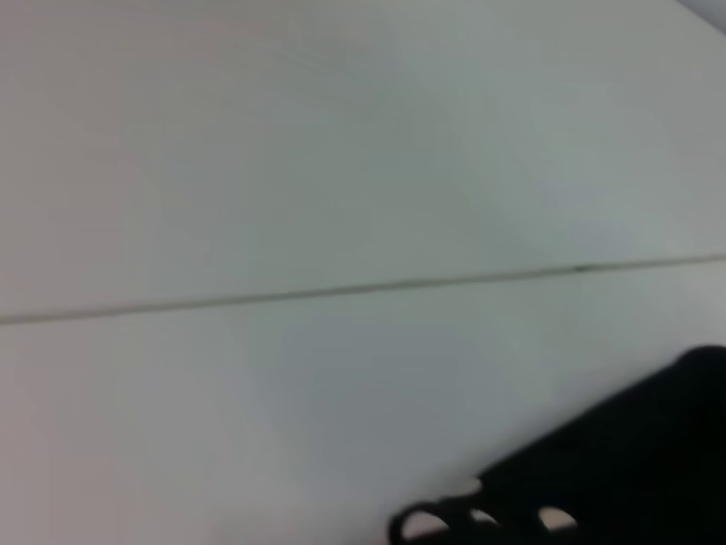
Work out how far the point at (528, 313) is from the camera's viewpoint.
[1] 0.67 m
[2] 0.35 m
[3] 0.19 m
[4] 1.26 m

2

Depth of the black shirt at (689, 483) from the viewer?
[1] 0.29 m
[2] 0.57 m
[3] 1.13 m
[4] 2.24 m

1

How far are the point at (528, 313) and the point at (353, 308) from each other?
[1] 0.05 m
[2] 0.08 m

2

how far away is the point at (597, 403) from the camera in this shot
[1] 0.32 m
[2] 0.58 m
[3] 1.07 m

1

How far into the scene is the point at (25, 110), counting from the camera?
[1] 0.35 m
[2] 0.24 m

1

